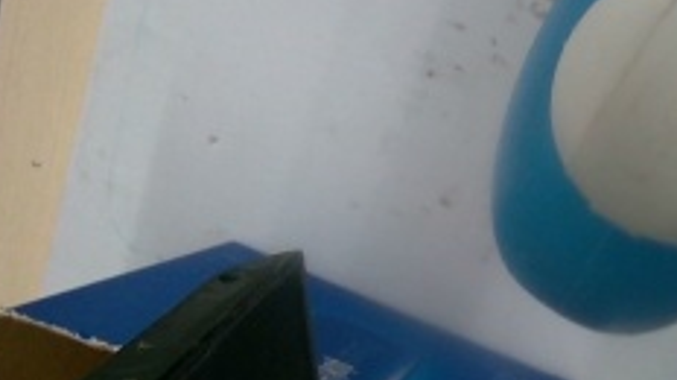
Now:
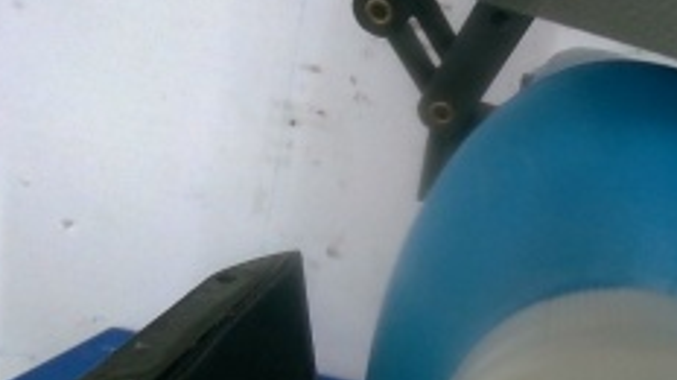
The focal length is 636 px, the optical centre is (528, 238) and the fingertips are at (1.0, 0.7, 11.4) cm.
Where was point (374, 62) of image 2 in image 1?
[516, 26]
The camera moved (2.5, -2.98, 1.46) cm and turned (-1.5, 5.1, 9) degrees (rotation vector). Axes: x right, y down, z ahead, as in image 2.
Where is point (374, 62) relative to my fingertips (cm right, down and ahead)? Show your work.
Same point in image 1: (516, 26)
Lens distortion: small
Corrected for the turn = (516, 26) rotated by (1.5, -5.1, -9) degrees = (424, 15)
Disparity in x = 424 - 374 = 50 px
Pixels from centre = 424 - 528 = -104 px
Depth = (focal length * move right - pixels from centre * move ahead) / disparity = (636 * 2.5 - (-104) * 1.46) / 50 = (1590 - (-151.84)) / 50 = 1741.84 / 50 = 34.8 cm
Right of the camera = (x - centre x) * depth / focal length = (374 - 528) * 34.8 / 636 = -8.4 cm
Down from the camera = (y - centre y) * depth / focal length = (62 - 238) * 34.8 / 636 = -9.6 cm
From the fingertips = (right, down, depth) - fingertips = (-8.4, -9.6, 34.8) - (1.0, 0.7, 11.4) = (-9.4, -10.3, 23.4) cm
Would the fingertips close on that exact spot? no
